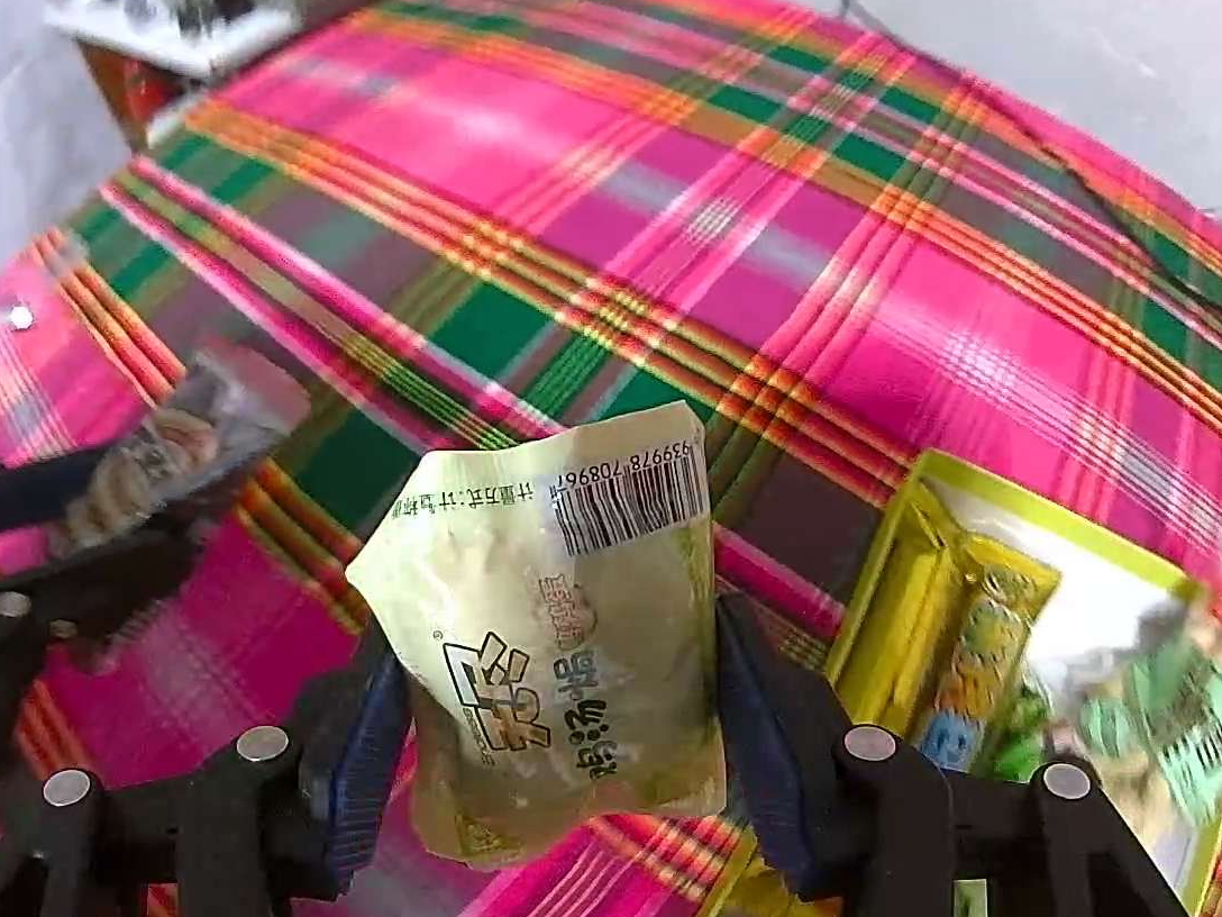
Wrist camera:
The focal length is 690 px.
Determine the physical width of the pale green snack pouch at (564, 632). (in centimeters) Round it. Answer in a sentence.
For the pale green snack pouch at (564, 632), the width is 5 centimeters.
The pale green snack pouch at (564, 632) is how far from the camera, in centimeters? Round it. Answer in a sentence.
From where the picture was taken, the pale green snack pouch at (564, 632) is about 10 centimeters away.
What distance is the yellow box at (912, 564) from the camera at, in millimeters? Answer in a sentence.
In camera coordinates, the yellow box at (912, 564) has a depth of 179 millimeters.
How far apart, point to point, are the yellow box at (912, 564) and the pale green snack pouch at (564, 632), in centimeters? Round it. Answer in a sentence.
The distance separating the yellow box at (912, 564) and the pale green snack pouch at (564, 632) is roughly 13 centimeters.
